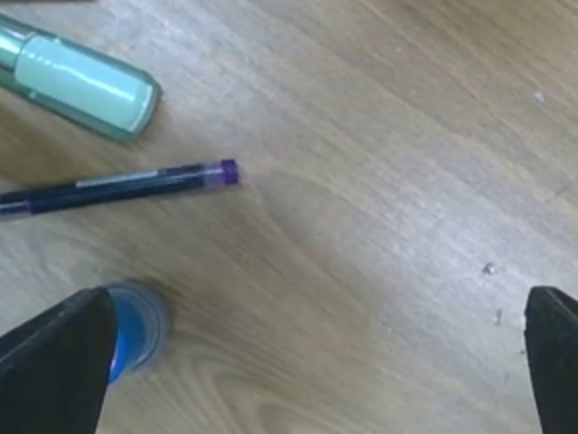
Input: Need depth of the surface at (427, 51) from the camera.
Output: 29.6 cm
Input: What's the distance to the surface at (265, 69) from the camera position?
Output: 29.8 cm
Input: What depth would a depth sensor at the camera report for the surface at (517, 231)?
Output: 29.3 cm
